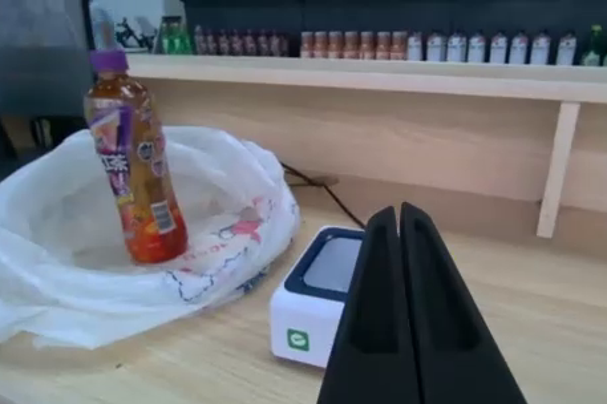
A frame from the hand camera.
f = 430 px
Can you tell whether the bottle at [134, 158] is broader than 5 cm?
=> Yes
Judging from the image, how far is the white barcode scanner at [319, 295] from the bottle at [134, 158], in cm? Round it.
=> 26 cm
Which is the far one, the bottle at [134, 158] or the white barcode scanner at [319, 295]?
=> The bottle
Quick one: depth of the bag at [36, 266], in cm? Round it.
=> 40 cm
